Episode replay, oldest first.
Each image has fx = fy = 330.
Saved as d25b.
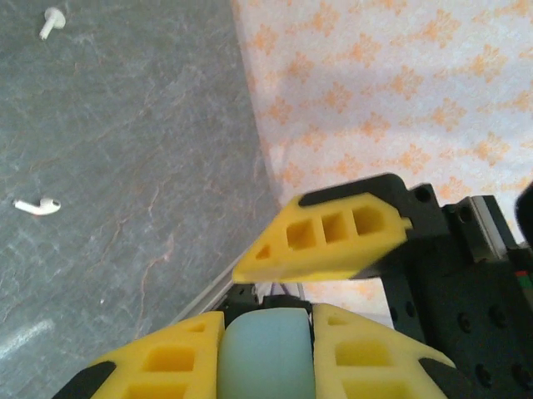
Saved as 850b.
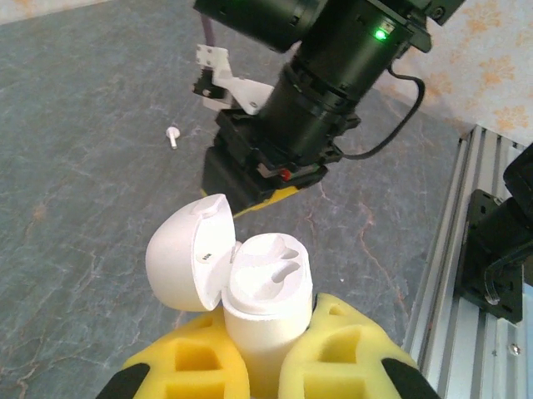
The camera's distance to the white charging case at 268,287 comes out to three inches.
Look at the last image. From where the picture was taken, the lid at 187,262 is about three inches away.
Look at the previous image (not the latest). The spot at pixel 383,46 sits twenty-three inches from the camera.
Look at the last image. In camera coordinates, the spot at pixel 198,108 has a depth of nineteen inches.
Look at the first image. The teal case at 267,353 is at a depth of three inches.
